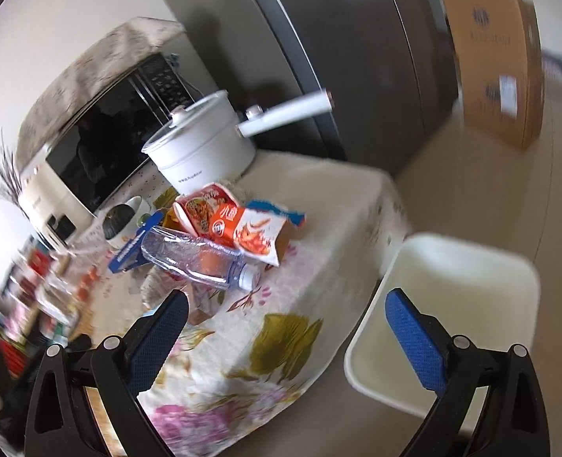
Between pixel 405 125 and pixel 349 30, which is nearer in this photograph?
pixel 349 30

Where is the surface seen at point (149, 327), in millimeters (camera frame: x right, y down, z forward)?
(-49, 37, 76)

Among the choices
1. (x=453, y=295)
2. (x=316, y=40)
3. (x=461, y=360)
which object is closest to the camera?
(x=461, y=360)

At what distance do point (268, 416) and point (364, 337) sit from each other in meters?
0.228

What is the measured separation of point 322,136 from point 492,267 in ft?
1.583

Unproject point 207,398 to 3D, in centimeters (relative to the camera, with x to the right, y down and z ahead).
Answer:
(-9.4, 21.6, 24.3)

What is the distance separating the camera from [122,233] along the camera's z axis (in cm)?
49.0

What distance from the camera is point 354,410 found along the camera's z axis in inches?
15.31

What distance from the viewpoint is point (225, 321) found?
0.299m

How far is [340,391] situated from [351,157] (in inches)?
21.84

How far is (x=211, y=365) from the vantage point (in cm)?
26.0

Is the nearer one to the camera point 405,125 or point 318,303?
point 318,303

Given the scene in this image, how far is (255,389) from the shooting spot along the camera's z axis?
0.940 feet

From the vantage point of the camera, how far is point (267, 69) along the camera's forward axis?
0.521 m

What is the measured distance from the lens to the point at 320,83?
1.430ft

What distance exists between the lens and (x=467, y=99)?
0.656m

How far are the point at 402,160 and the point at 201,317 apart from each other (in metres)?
0.737

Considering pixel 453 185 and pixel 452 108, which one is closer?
pixel 453 185

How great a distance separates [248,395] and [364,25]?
2.578ft

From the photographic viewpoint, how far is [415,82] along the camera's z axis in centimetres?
59.6

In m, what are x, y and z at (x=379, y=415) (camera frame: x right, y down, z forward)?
(0.198, 0.385, 0.356)

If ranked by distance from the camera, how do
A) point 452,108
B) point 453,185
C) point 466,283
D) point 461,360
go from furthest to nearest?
point 452,108, point 453,185, point 466,283, point 461,360

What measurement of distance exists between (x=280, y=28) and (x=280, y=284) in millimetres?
478
